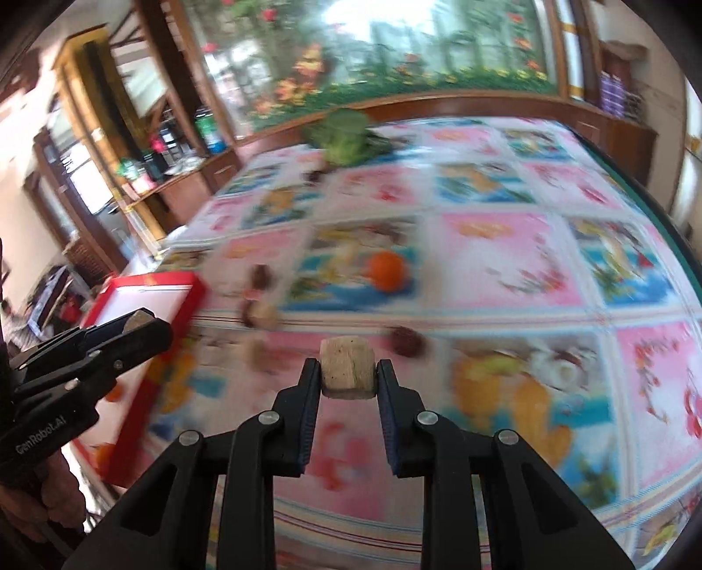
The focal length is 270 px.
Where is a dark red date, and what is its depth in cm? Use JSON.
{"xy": [406, 341], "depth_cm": 16.9}
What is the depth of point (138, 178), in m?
1.310
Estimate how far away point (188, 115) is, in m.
1.101
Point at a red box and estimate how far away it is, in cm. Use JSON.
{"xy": [149, 302], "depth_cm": 30.6}
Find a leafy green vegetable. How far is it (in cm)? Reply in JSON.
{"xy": [347, 138], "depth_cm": 38.6}
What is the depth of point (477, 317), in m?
0.177
